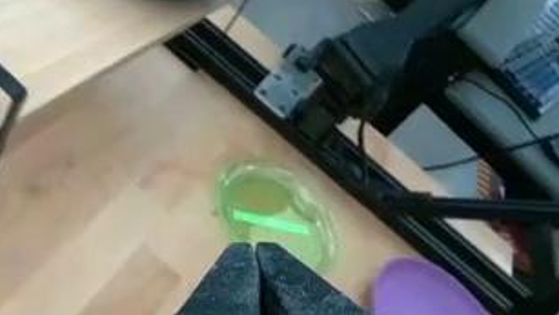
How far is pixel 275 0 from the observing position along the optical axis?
2.71 metres

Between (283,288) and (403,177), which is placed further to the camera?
(403,177)

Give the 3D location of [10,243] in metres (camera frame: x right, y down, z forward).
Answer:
(-0.211, 0.067, 0.437)

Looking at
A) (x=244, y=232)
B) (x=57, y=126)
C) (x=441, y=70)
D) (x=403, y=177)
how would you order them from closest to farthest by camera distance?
(x=57, y=126) → (x=244, y=232) → (x=403, y=177) → (x=441, y=70)

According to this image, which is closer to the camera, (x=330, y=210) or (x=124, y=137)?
(x=124, y=137)

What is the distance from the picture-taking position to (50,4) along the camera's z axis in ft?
1.35

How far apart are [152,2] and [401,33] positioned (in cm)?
31.4

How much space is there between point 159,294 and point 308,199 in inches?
9.84

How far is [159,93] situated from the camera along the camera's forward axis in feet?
2.16

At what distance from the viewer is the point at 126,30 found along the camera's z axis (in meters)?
0.45

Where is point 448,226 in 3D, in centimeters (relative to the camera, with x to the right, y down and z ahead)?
(22.0, 9.2, 81.2)

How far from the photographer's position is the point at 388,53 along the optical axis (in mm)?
687

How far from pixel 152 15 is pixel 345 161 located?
0.36m

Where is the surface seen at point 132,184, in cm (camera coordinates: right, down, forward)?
(-14.1, 2.6, 55.0)

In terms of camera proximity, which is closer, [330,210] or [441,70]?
[330,210]

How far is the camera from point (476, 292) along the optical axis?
0.77m

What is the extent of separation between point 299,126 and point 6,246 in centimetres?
40.3

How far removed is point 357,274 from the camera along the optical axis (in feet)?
2.19

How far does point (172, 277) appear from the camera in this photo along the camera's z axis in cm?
51.1

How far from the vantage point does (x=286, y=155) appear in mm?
729

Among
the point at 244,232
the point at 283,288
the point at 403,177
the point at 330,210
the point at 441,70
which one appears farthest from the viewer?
the point at 441,70

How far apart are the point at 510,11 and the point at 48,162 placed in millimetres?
975

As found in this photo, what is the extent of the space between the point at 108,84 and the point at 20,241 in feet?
0.75
